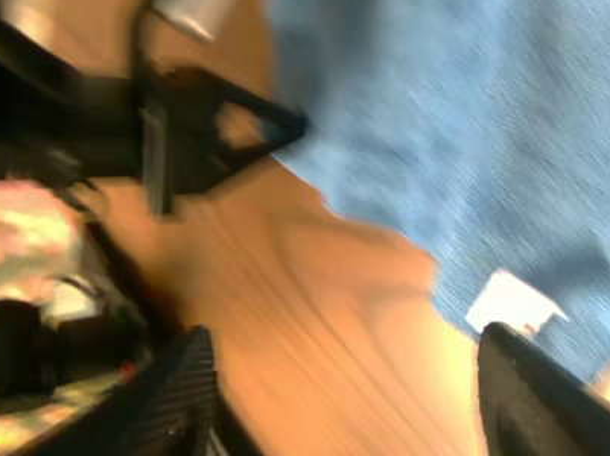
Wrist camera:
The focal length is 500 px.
Which side of the image, left or right, is nearer to the small white tag at <513, 304>?
A: right
B: left
A
Which vertical edge of the frame is not the closest one to the blue cloth at <552, 67>, left or right?
A: left
B: right
A
Would a gripper nudging the small white tag at <513, 304> straight to the image's closest side edge push it left or right?
A: left
B: right
B
